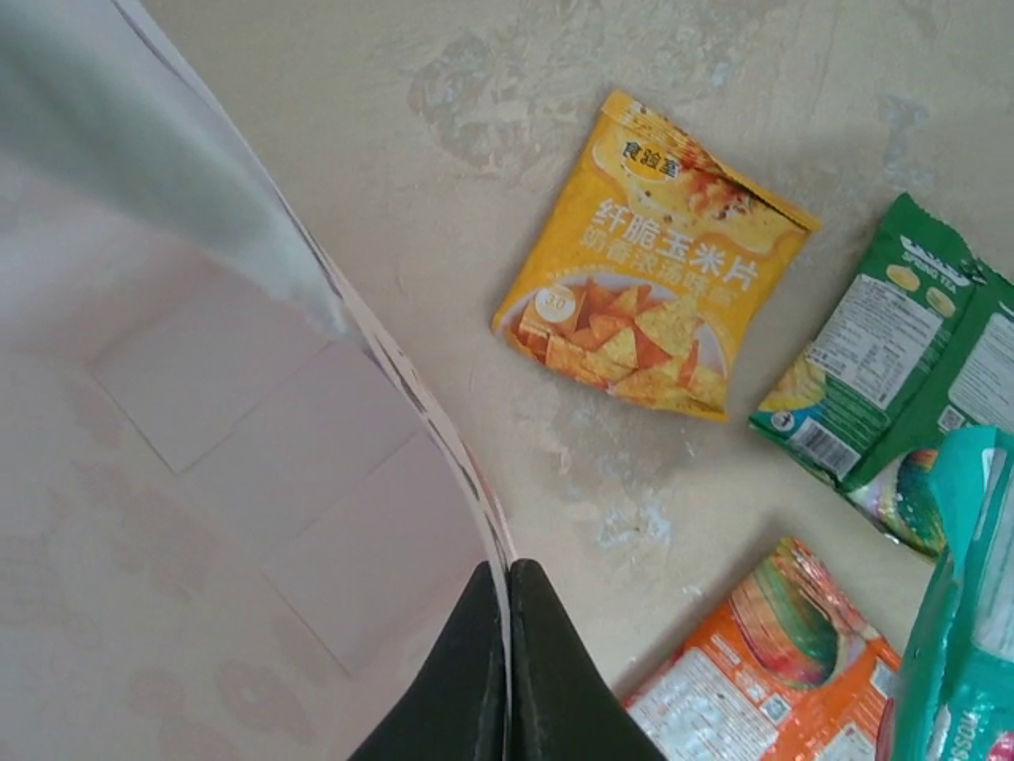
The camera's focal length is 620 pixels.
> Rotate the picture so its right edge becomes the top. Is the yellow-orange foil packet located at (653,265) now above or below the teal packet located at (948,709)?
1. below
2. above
1
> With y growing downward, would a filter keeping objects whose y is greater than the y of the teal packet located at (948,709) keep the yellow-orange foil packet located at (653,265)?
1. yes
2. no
2
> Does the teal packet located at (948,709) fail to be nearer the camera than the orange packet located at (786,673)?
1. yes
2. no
2
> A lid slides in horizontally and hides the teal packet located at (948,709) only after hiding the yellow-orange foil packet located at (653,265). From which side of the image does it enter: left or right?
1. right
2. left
2
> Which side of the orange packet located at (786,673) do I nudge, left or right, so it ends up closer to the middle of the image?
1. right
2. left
1
